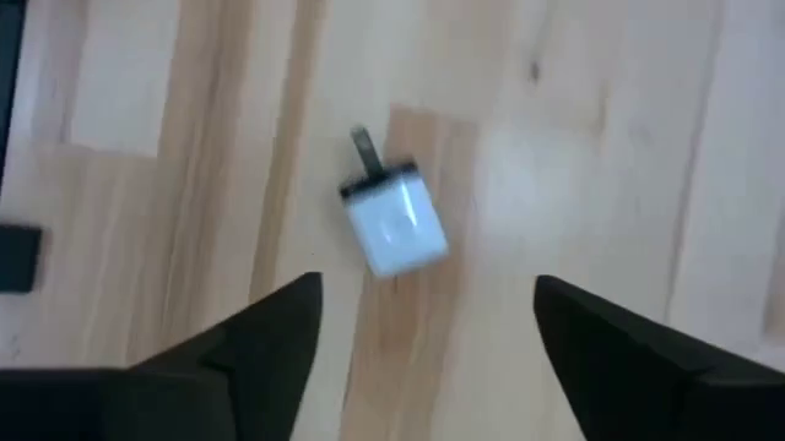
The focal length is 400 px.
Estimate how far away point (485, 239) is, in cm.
16.5
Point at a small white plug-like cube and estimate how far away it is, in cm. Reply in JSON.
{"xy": [393, 223], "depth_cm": 13.9}
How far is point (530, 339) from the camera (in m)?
0.168
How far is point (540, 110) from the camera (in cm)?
16.4
